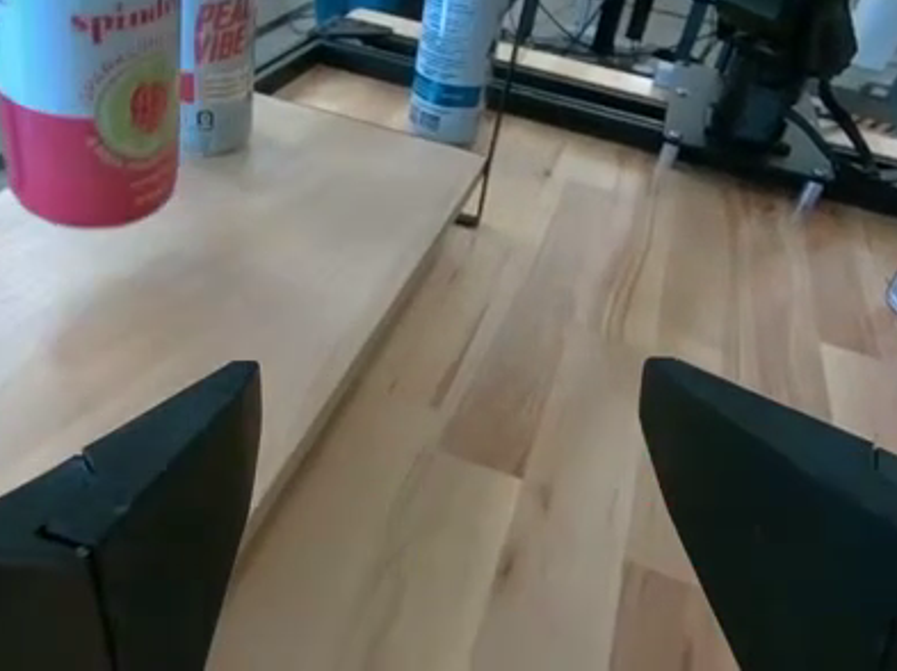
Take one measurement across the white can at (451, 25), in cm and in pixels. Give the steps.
Actual size ~ 5.3 cm
Edge pixels: (424, 21), (498, 32)
Size in the image = sqrt((498 - 424)**2 + (32 - 21)**2) = 75 px
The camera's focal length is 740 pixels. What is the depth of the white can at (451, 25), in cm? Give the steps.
Distance from the camera = focal length * actual size / size in the image = 740 * 5.3 / 75 = 52.3 cm
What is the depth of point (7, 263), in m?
0.306
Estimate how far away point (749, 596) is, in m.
0.081
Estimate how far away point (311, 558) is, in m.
0.264
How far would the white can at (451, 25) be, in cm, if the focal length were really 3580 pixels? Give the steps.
Distance from the camera = focal length * actual size / size in the image = 3580 * 5.3 / 75 = 253.0 cm
